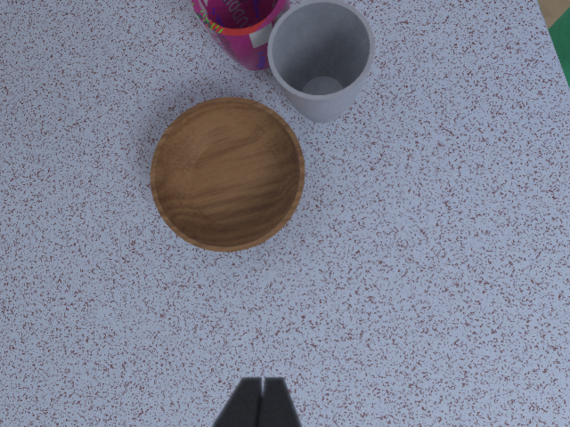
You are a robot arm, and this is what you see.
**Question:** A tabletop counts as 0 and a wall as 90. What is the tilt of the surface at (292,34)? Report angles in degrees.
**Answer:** Roughly 85°.

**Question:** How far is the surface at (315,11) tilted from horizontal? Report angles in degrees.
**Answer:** Roughly 87°.

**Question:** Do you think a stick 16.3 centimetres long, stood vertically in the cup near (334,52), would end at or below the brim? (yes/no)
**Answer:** No.

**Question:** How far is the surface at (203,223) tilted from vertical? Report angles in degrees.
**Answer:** Roughly 45°.

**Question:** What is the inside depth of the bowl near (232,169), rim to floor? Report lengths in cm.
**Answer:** Roughly 2.9 centimetres.

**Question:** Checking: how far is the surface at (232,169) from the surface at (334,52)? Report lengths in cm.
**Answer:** Roughly 10.9 centimetres.

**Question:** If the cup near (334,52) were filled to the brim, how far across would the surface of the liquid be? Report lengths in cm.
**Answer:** Roughly 5.5 centimetres.

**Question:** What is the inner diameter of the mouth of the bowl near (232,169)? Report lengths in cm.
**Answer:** Roughly 10.0 centimetres.

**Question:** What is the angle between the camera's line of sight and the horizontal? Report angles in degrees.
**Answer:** Roughly 82°.

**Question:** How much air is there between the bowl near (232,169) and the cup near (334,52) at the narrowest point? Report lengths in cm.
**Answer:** Roughly 1.0 centimetres.

